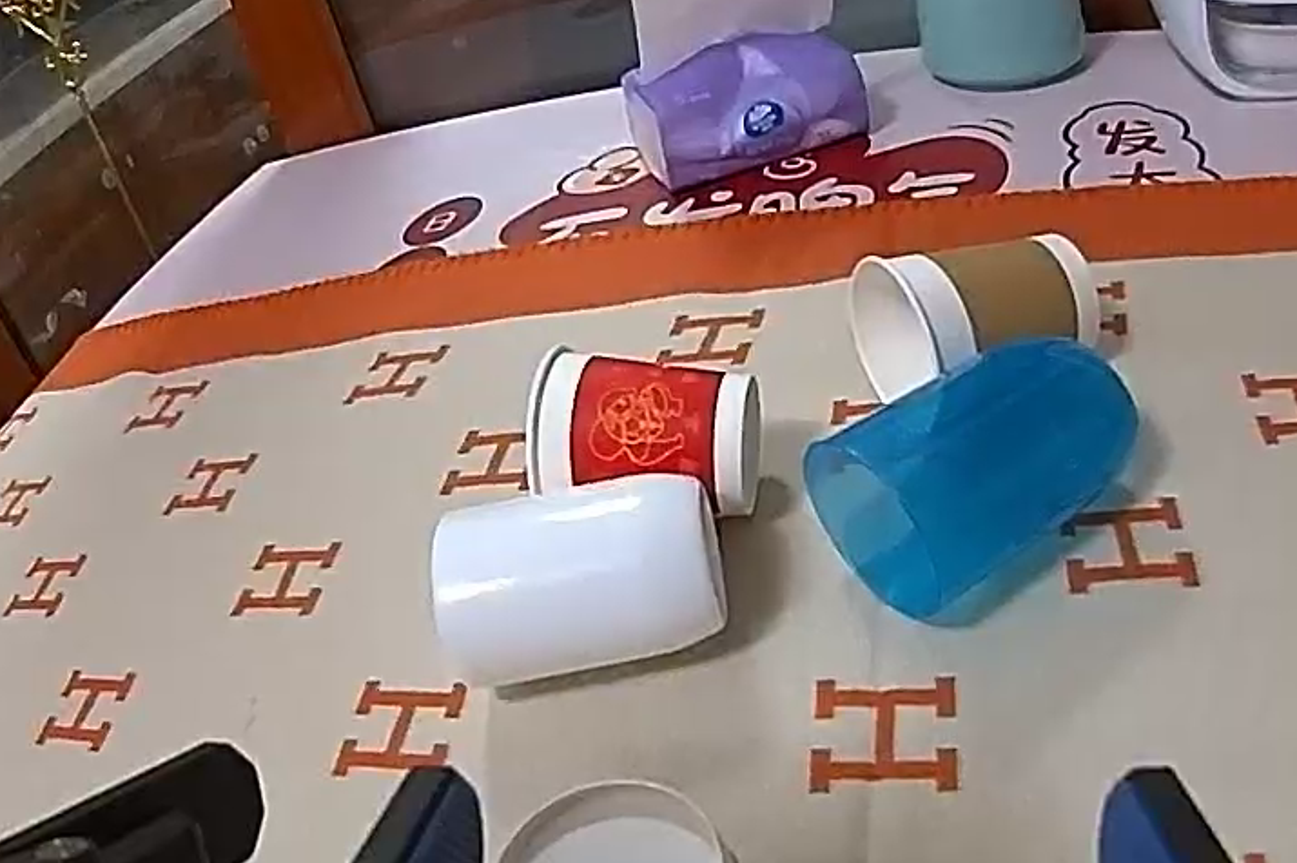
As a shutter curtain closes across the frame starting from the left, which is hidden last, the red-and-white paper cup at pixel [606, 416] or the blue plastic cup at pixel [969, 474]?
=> The blue plastic cup
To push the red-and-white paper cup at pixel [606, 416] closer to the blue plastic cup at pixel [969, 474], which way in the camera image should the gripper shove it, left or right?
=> Right
